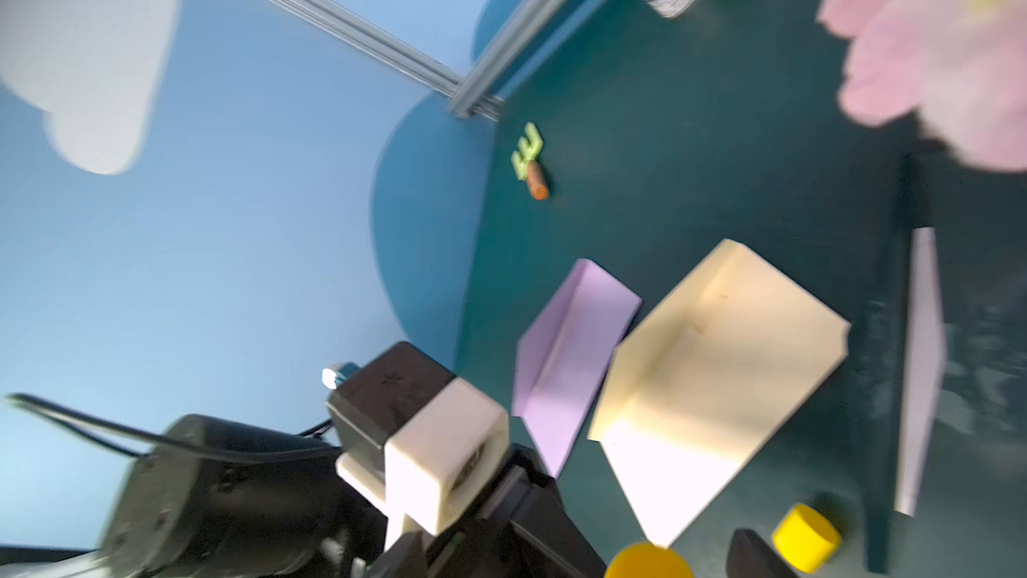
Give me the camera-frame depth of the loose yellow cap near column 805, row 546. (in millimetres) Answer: It's roughly 228 millimetres from the lens.
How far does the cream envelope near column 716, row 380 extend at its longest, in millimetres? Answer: 221 millimetres, roughly.
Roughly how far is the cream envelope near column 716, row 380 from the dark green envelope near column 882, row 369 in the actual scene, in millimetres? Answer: I'd say 107 millimetres.
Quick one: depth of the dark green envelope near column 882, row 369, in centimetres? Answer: About 23.2 centimetres.
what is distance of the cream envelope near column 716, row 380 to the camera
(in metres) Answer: I'd estimate 0.315 metres.
